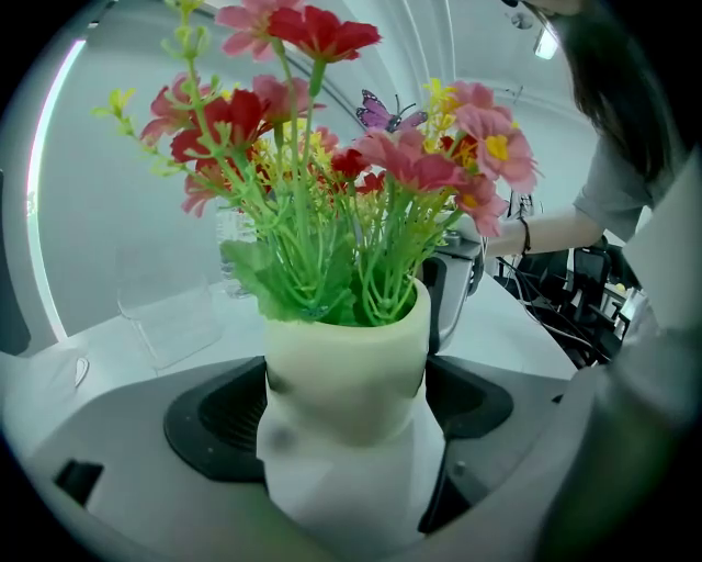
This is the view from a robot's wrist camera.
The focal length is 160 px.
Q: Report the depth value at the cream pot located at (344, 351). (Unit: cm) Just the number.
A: 7.1
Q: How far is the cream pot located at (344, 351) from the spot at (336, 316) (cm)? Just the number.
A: 1.9
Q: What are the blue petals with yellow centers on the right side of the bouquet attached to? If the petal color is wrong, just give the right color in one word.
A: Pink
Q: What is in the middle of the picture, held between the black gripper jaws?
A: A pot of artificial flowers
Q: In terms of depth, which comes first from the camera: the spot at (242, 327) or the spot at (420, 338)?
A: spot at (420, 338)
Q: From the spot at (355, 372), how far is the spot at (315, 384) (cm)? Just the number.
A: 2.2
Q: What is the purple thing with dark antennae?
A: A decorative butterfly
